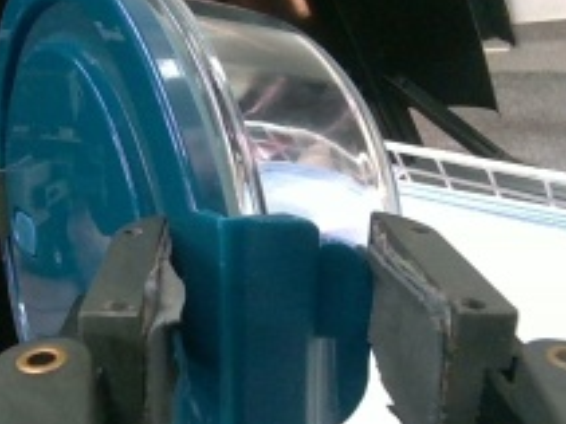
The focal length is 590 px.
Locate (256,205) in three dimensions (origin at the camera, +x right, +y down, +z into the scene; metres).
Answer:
(-0.005, -0.001, 0.100)

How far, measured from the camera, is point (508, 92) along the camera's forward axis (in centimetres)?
174.4

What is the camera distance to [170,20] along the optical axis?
113mm

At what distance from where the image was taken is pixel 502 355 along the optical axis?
7.4cm

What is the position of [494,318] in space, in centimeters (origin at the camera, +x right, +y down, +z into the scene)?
(2.5, 1.3, 7.2)

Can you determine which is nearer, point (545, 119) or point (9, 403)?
point (9, 403)

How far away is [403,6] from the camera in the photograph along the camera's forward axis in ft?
4.574

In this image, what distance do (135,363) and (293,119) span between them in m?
0.079

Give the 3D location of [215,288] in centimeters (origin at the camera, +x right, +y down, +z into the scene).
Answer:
(-1.0, 1.2, 8.8)

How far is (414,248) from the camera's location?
8.9 centimetres

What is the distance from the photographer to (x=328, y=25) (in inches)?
57.43

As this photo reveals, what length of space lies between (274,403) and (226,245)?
0.028 meters

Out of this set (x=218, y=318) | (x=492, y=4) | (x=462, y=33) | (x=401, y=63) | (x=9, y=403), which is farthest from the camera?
(x=492, y=4)

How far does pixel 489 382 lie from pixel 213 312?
1.56 inches

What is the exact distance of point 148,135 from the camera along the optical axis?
0.362ft

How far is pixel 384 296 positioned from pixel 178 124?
0.044 meters

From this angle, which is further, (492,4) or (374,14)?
(492,4)

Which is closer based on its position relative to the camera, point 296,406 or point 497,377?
point 497,377

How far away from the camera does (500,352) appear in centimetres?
7.4

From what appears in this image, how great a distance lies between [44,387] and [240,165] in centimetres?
5.2

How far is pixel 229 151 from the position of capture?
0.330 feet

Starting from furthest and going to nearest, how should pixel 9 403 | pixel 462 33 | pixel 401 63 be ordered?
pixel 401 63
pixel 462 33
pixel 9 403
